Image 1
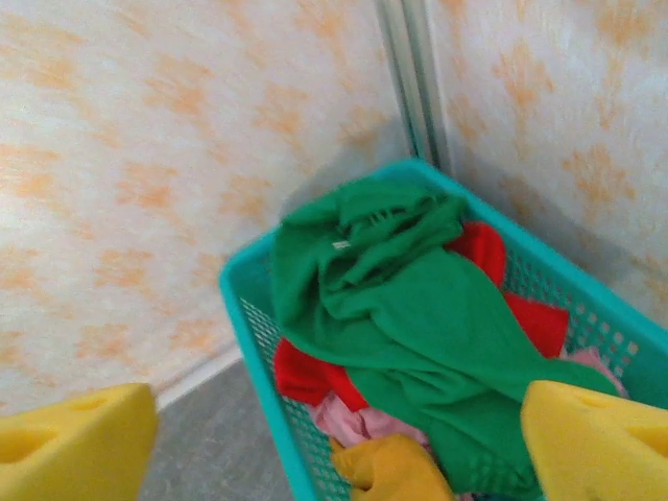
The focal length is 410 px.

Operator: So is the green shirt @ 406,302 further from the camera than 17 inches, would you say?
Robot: No.
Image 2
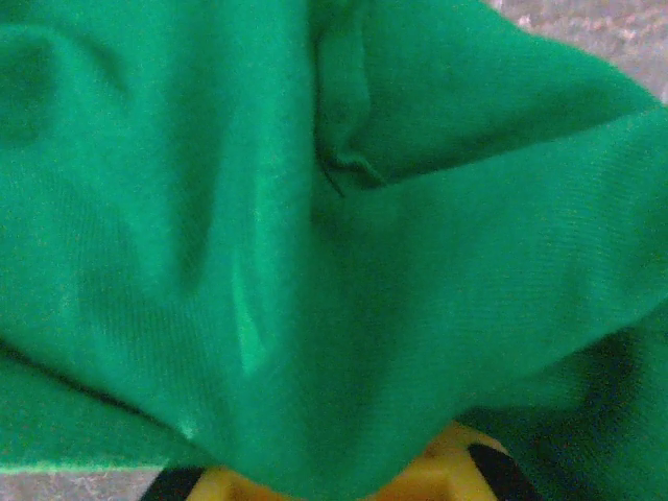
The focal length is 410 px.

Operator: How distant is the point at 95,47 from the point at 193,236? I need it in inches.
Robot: Straight-line distance, the point at 193,236 to the point at 95,47: 2.6 inches.
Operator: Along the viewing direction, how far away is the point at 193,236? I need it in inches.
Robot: The camera depth at the point at 193,236 is 3.5 inches.
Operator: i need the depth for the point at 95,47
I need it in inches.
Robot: The point at 95,47 appears at a camera distance of 4.3 inches.
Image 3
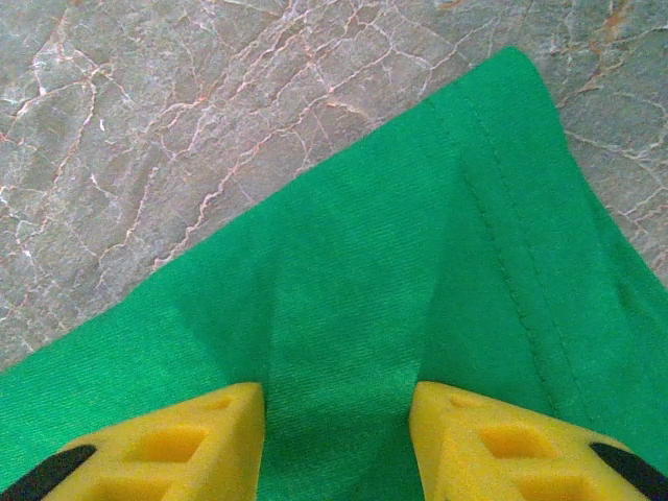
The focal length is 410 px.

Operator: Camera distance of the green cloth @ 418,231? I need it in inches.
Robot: The camera sees the green cloth @ 418,231 at a depth of 3.6 inches.
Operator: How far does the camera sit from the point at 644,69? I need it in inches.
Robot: The distance between the camera and the point at 644,69 comes out to 3.5 inches.
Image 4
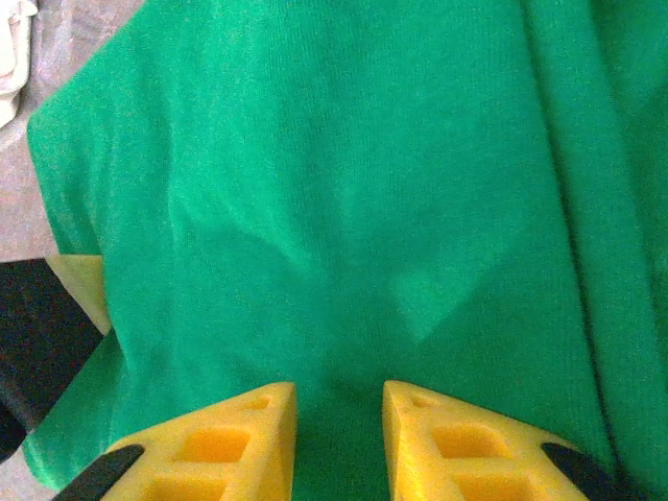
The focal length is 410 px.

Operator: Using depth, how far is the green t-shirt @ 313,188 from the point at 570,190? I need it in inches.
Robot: distance from the green t-shirt @ 313,188 to the point at 570,190 is roughly 2.3 inches
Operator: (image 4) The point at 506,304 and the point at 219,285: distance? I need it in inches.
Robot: From the point at 506,304 to the point at 219,285 it is 3.5 inches.
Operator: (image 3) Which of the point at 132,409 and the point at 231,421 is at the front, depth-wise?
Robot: In the comparison between the point at 132,409 and the point at 231,421, the closer to the camera is the point at 231,421.
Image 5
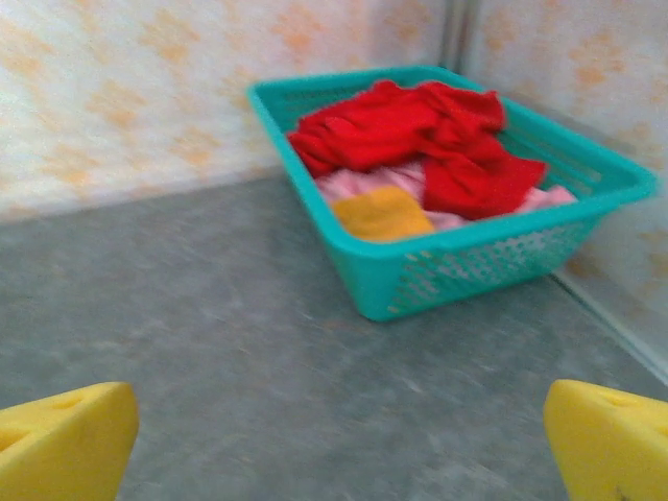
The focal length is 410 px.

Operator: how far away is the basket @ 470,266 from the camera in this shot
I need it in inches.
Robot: Relative to the camera, the basket @ 470,266 sits at a depth of 11.8 inches.
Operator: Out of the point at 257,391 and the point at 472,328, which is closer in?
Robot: Checking the point at 257,391 against the point at 472,328, the one with less depth is the point at 257,391.
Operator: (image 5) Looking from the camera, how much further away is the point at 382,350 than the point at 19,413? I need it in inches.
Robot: Measured from the camera, the point at 382,350 sits behind the point at 19,413 by 9.2 inches.
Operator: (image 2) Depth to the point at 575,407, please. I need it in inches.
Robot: Measured from the camera, the point at 575,407 is 3.2 inches away.
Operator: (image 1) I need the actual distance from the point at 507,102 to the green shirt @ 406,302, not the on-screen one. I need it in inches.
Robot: The distance separating the point at 507,102 and the green shirt @ 406,302 is roughly 7.3 inches.
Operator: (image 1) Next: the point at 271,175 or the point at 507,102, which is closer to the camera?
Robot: Comparing the point at 271,175 and the point at 507,102, the smaller distance from the camera belongs to the point at 507,102.
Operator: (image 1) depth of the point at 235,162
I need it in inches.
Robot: The depth of the point at 235,162 is 15.7 inches.
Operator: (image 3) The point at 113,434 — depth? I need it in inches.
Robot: The point at 113,434 appears at a camera distance of 2.6 inches.
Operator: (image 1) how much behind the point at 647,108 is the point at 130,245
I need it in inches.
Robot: How much farther the point at 130,245 is than the point at 647,108 from the camera: 6.4 inches.
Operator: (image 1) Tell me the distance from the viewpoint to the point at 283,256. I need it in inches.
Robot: The point at 283,256 appears at a camera distance of 15.7 inches.
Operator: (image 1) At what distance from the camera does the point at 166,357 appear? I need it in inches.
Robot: The photo places the point at 166,357 at a depth of 19.3 inches.
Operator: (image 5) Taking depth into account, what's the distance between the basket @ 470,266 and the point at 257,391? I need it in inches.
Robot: The distance separating the basket @ 470,266 and the point at 257,391 is roughly 6.9 inches.
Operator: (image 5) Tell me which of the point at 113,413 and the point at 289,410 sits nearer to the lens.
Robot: Comparing the point at 113,413 and the point at 289,410, the smaller distance from the camera belongs to the point at 113,413.
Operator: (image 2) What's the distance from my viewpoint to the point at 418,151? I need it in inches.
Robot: The estimated depth of the point at 418,151 from the camera is 3.8 inches.
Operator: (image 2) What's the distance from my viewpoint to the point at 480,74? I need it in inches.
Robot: In camera coordinates, the point at 480,74 has a depth of 3.7 inches.
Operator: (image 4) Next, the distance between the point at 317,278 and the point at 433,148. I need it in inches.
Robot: The 3D distance between the point at 317,278 and the point at 433,148 comes to 1.7 inches.
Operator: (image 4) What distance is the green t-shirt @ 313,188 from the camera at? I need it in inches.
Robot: The range from the camera to the green t-shirt @ 313,188 is 4.1 inches.
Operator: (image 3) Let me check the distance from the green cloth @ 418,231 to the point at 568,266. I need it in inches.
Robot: As the crow flies, the green cloth @ 418,231 to the point at 568,266 is 1.3 inches.
